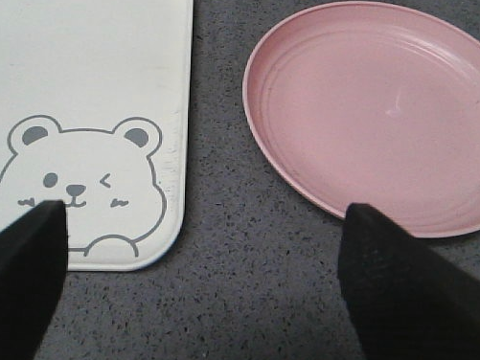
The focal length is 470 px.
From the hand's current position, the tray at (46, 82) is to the left.
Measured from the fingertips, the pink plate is 26.4cm away.
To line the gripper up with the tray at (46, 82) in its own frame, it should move 11.8cm left and 3.2cm down.
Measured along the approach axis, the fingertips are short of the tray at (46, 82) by 24.2cm.
